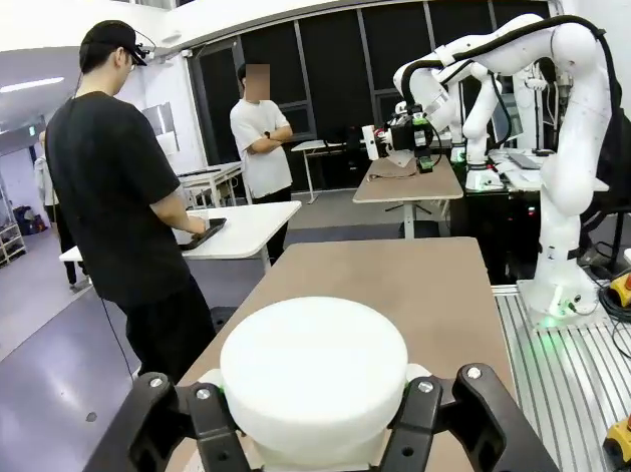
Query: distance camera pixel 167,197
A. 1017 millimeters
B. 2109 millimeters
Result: A
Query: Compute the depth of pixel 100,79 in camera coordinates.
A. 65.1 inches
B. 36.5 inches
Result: B
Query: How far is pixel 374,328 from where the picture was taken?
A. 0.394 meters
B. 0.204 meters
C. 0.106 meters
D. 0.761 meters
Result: C
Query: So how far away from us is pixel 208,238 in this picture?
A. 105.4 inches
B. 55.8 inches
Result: B
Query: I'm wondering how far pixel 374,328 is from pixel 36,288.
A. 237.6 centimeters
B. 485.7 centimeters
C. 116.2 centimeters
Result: B
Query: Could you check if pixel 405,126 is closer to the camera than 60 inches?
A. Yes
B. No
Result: A
